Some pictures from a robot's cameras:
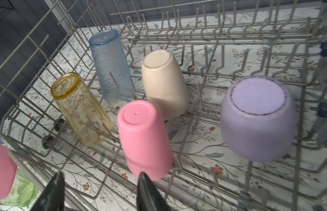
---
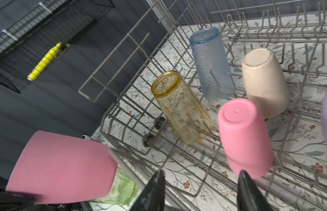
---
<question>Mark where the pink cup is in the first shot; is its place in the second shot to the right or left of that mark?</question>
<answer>Right.</answer>
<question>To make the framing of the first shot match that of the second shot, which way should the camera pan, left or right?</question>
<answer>Left.</answer>
